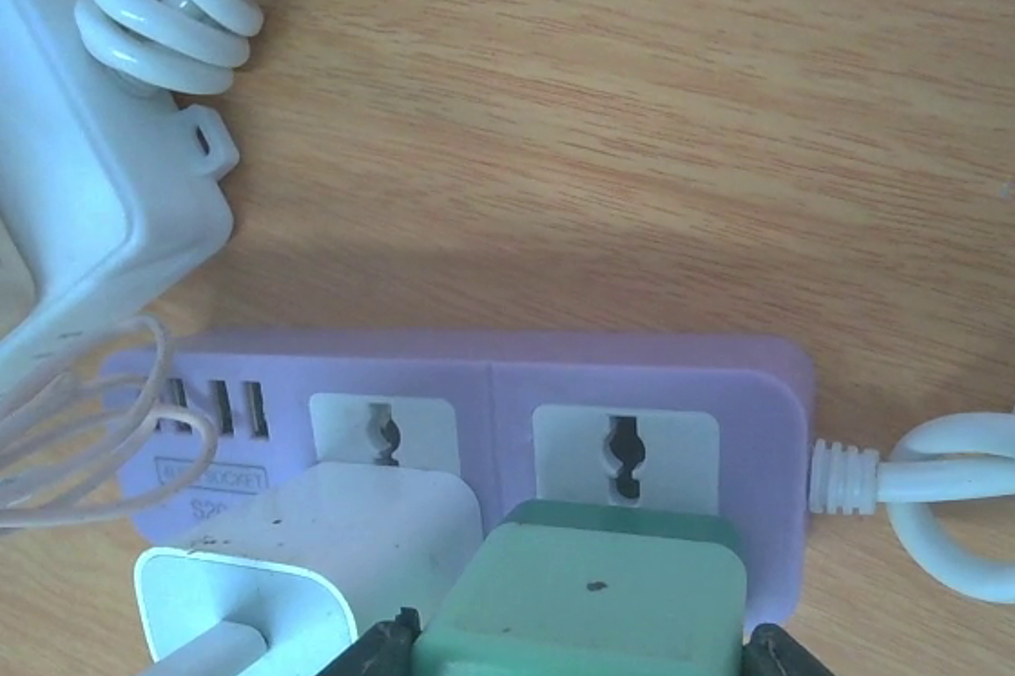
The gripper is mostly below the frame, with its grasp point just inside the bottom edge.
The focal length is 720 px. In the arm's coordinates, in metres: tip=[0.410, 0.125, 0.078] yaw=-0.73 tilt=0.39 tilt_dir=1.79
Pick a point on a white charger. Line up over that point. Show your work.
White charger: pixel (319, 559)
Spot straight below the gripper: (579, 660)
Error right in the picture: about -0.039 m
Error up in the picture: about 0.009 m
Picture right, in the arm's axes = (cos(yaw), sin(yaw)) = (cos(-0.73), sin(-0.73)) = (0.745, -0.667)
Picture up, in the arm's axes = (-sin(yaw), cos(yaw)) = (0.667, 0.745)
Move = error right * picture right + error up * picture up = -0.039 * (0.745, -0.667) + 0.009 * (0.667, 0.745) = (-0.023, 0.033) m
Target = tip + move = (0.410, 0.125) + (-0.023, 0.033) = (0.387, 0.158) m
Length of the move = sqrt((-0.023)^2 + 0.033^2) = 0.040 m
Lined up before moving (within 0.02 m)? 0.040 >= 0.02, so no
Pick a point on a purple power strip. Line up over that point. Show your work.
Purple power strip: pixel (751, 381)
Spot straight below the gripper: (579, 660)
Error right in the picture: about 0.018 m
Error up in the picture: about 0.032 m
Picture right, in the arm's axes = (cos(yaw), sin(yaw)) = (cos(-0.73), sin(-0.73)) = (0.745, -0.667)
Picture up, in the arm's axes = (-sin(yaw), cos(yaw)) = (0.667, 0.745)
Move = error right * picture right + error up * picture up = 0.018 * (0.745, -0.667) + 0.032 * (0.667, 0.745) = (0.035, 0.012) m
Target = tip + move = (0.410, 0.125) + (0.035, 0.012) = (0.445, 0.137) m
Length of the move = sqrt(0.035^2 + 0.012^2) = 0.037 m
Lined up before moving (within 0.02 m)? 0.037 >= 0.02, so no
